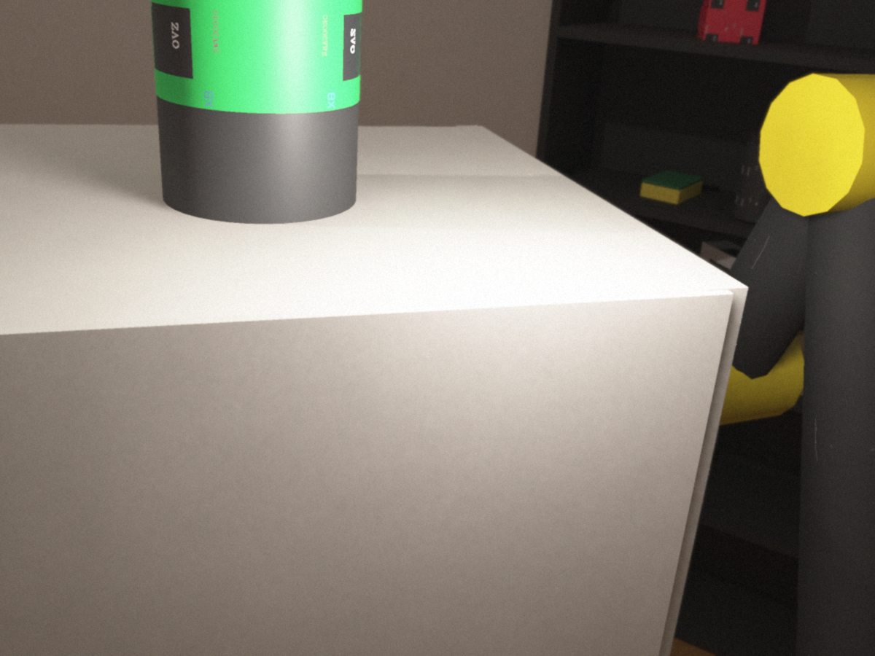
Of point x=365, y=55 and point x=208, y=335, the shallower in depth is point x=208, y=335.
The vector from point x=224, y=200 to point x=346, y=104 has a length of 57 mm.
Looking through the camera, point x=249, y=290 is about 265 mm away.
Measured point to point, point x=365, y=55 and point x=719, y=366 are 2877 mm apart.
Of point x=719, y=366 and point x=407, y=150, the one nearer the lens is point x=719, y=366.
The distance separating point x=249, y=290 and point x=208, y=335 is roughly 26 mm.
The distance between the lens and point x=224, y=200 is 322 mm.
